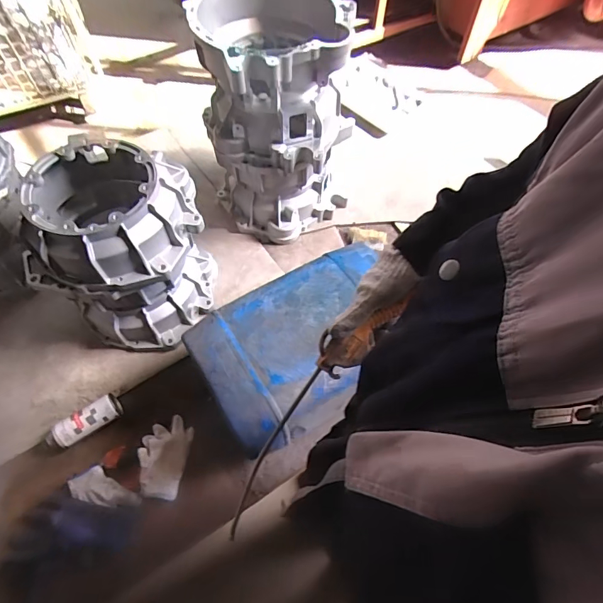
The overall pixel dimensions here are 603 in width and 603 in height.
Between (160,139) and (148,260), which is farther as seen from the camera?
(160,139)

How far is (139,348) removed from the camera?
1.025 metres

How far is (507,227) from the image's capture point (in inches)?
9.05

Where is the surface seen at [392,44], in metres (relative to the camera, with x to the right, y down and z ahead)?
(0.520, -1.452, 2.350)

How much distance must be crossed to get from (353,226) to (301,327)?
21.18 inches

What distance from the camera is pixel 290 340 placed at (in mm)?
798

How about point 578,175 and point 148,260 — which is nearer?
point 578,175

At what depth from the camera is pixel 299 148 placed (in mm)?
986

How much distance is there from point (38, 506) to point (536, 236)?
1020 mm

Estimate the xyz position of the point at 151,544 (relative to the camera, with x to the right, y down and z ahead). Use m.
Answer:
(-0.307, 0.499, 0.831)

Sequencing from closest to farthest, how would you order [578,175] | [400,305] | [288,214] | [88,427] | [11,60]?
[578,175] < [400,305] < [88,427] < [288,214] < [11,60]

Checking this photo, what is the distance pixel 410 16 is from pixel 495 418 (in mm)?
2780

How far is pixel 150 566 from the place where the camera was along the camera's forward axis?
0.825m

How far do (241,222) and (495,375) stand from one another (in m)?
1.103

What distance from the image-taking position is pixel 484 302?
22.6cm

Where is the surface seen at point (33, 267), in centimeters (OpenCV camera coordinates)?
(-54.2, -6.8, 84.6)

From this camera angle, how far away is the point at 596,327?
165 mm

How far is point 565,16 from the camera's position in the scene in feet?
6.889

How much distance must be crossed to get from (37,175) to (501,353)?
2.978 feet

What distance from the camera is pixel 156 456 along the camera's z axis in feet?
2.749

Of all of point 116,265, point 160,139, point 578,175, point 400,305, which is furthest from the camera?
point 160,139

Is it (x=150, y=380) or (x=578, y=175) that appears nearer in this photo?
(x=578, y=175)

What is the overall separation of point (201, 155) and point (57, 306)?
0.740m
